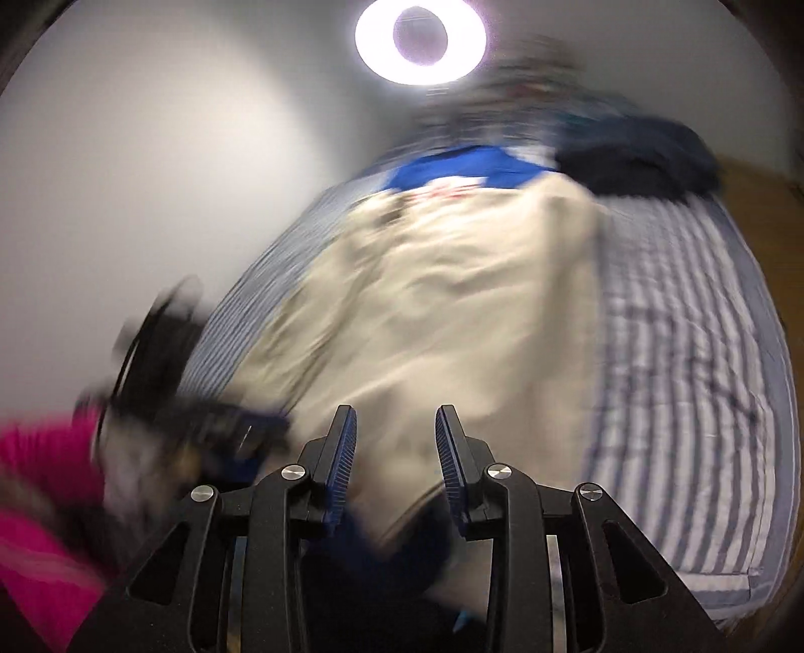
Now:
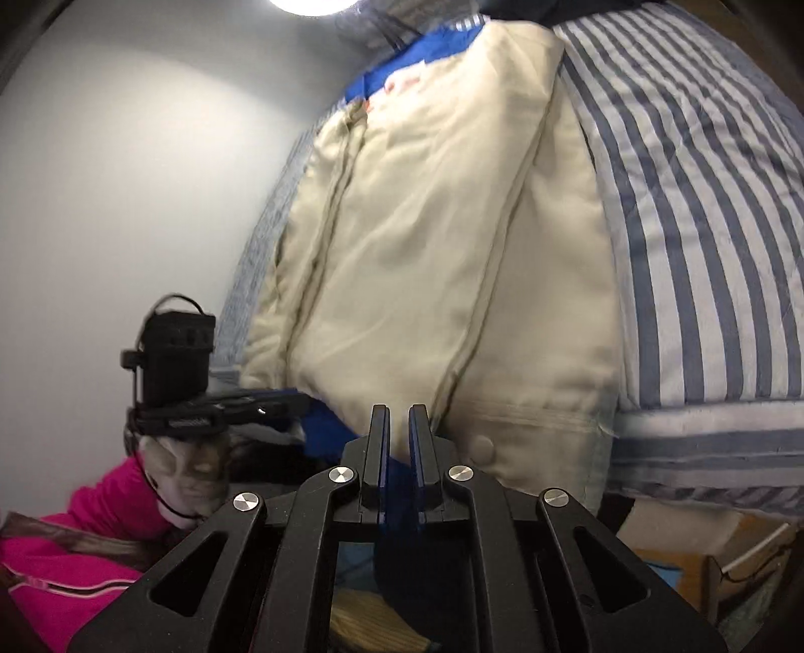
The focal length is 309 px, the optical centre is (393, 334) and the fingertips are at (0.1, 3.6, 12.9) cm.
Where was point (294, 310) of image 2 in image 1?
[293, 380]
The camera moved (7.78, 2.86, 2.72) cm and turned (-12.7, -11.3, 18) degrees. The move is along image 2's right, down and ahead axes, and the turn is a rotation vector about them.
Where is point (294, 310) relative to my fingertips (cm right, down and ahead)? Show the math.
Same point in image 1: (293, 380)
Lens distortion: small
With the camera's turn undone = (293, 380) rotated by (12.7, 11.3, -18) degrees = (365, 329)
Disparity in x = 365 − 294 = 71 px
Pixels from centre = 365 − 393 = -28 px
Depth = (focal length × move right − pixels from centre × move ahead) ÷ disparity = (309 × 7.78 − (-28) × 2.72) ÷ 71 = (2404.02 − (-76.16)) ÷ 71 = 2480.18 ÷ 71 = 34.9 cm
Right of the camera ≈ -11.6 cm
Down from the camera ≈ -2.8 cm
From the fingertips = (right, down, depth) − fingertips = (-11.6, -2.8, 34.9) − (0.1, 3.6, 12.9) = (-11.7, -6.4, 22.0) cm
Would the fingertips close on that exact spot? no
